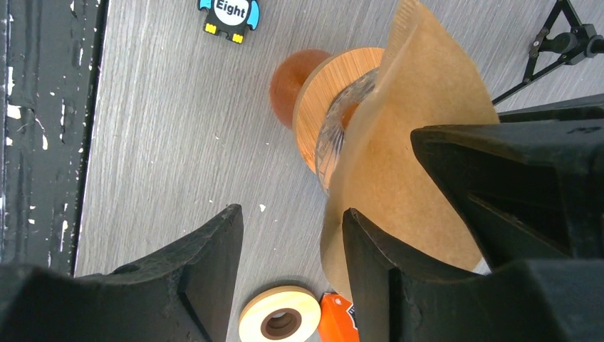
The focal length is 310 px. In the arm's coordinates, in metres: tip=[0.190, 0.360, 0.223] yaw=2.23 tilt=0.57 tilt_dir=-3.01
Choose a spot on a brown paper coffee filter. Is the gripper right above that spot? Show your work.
Brown paper coffee filter: at (429, 92)
Where the gripper would land: (235, 120)
Error right in the image ≈ 0.058 m
Error up in the image ≈ 0.056 m
Image right, in the arm's axes = (cos(yaw), sin(yaw)) = (cos(2.23), sin(2.23)) = (-0.612, 0.790)
Image up, in the arm's axes = (-sin(yaw), cos(yaw)) = (-0.790, -0.612)
Move = error right × image right + error up × image up = 0.058 × (-0.612, 0.790) + 0.056 × (-0.790, -0.612) = (-0.080, 0.012) m
Target = tip + move = (0.190, 0.360) + (-0.080, 0.012) = (0.110, 0.372) m
Length of the move = √((-0.080)² + 0.012²) = 0.081 m
Lined up (within 0.02 m)? 0.081 ≥ 0.02, so no
